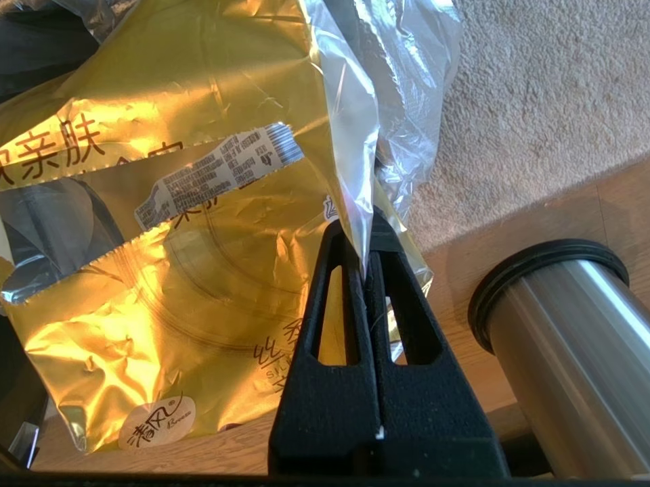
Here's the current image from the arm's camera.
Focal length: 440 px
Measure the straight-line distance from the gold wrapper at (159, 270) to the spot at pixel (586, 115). 517 mm or so.
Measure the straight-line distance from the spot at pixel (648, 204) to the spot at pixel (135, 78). 660 mm or so.
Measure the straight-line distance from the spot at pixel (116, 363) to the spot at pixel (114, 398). 12 mm or so.
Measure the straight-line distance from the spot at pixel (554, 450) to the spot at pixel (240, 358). 484 mm or so.
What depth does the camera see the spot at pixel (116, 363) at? Estimated at 142 mm.
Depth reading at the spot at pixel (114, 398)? Looks like 143 mm.
